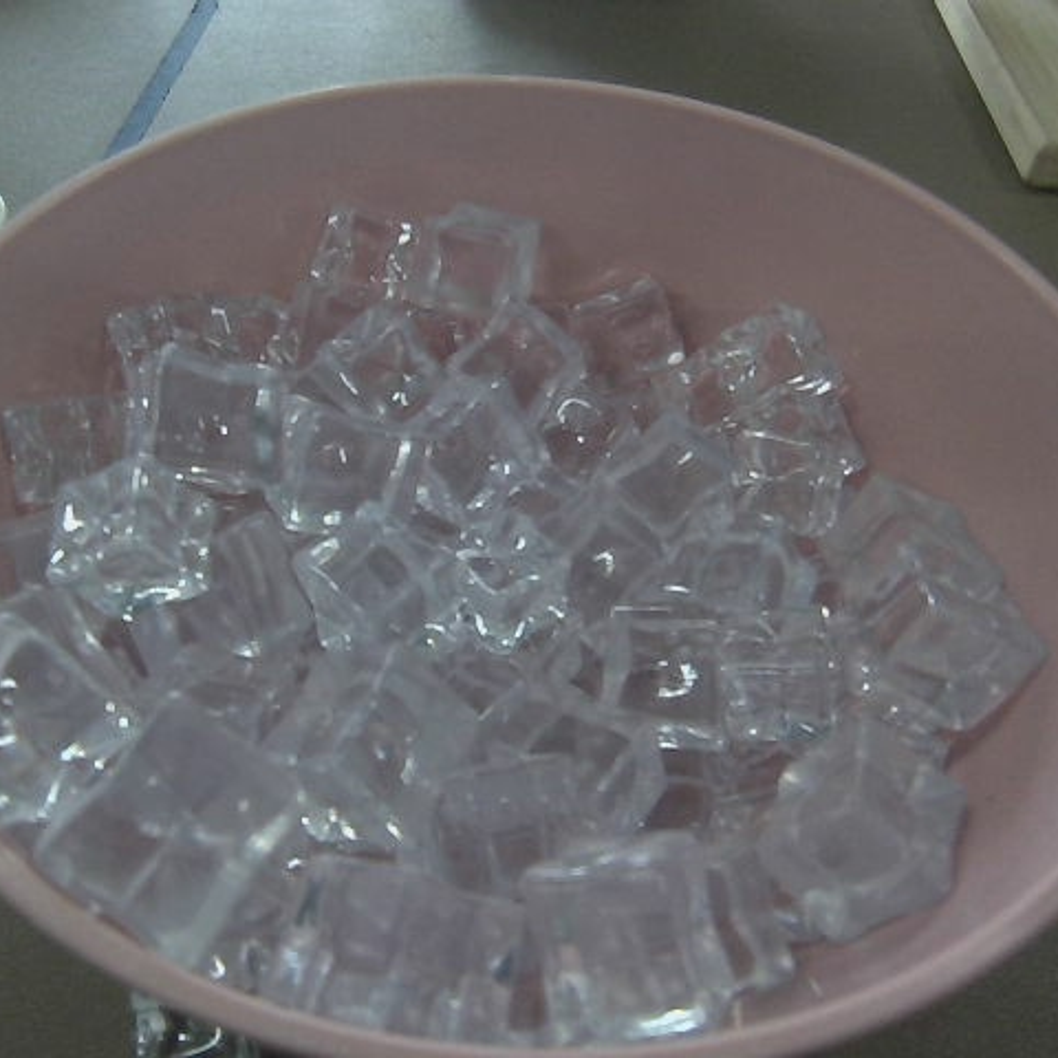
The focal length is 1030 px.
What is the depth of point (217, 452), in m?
0.188
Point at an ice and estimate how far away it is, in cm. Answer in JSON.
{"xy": [862, 821], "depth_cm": 15.0}
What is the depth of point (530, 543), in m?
0.191
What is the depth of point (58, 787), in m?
0.121
